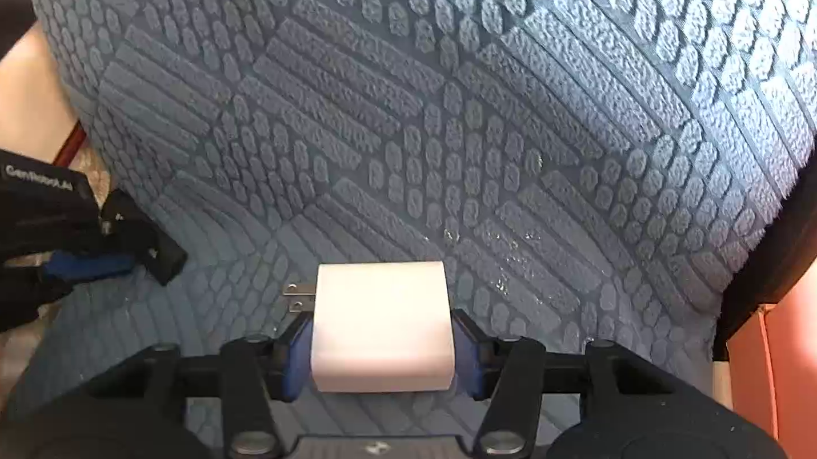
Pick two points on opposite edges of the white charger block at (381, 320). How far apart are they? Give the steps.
Actual span ≈ 4.0 cm
Edge pixels: (380, 263), (383, 392)
Apparent span = √((383 - 380)² + (392 - 263)²) = 129 px
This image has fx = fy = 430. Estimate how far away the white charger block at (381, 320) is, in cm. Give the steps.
Depth = focal length · actual span / apparent span = 430 · 4.0 / 129 = 13.3 cm
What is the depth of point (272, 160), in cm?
19.1
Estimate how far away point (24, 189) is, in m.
0.115
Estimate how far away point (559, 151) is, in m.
0.149
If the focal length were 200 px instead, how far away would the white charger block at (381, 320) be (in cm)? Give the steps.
Depth = focal length · actual span / apparent span = 200 · 4.0 / 129 = 6.2 cm
